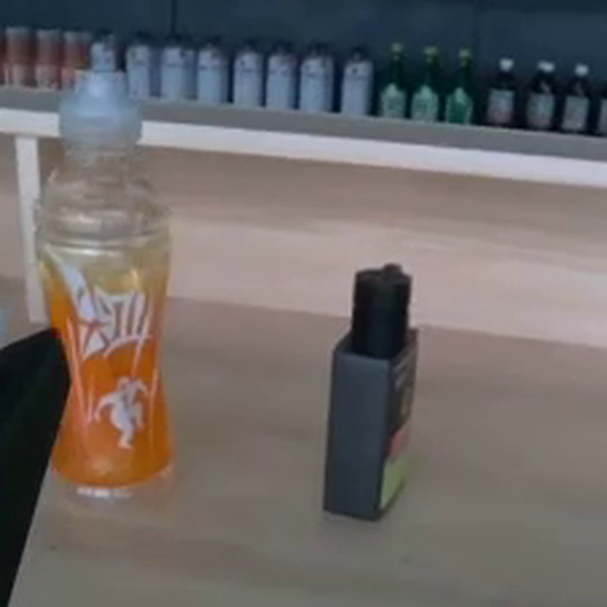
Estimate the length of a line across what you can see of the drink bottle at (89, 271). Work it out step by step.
True size ≈ 6.3 cm
Opposite edges: (39, 272), (168, 270)
Apparent size = √((168 - 39)² + (272 - 270)²) = 129 px
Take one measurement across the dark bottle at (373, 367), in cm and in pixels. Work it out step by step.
True size ≈ 14.6 cm
Opposite edges: (362, 520), (381, 268)
Apparent size = √((381 - 362)² + (520 - 268)²) = 253 px
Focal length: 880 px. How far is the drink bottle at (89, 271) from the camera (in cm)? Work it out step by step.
Distance from the camera = focal length · true size / apparent size = 880 · 6.3 / 129 = 43.0 cm
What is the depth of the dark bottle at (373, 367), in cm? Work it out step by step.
Distance from the camera = focal length · true size / apparent size = 880 · 14.6 / 253 = 50.8 cm
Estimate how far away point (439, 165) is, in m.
0.628
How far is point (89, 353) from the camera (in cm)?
44.8
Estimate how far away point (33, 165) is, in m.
0.705
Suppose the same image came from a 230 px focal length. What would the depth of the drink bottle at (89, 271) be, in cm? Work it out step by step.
Distance from the camera = focal length · true size / apparent size = 230 · 6.3 / 129 = 11.2 cm
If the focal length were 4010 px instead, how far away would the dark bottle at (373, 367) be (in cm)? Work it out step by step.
Distance from the camera = focal length · true size / apparent size = 4010 · 14.6 / 253 = 231.4 cm
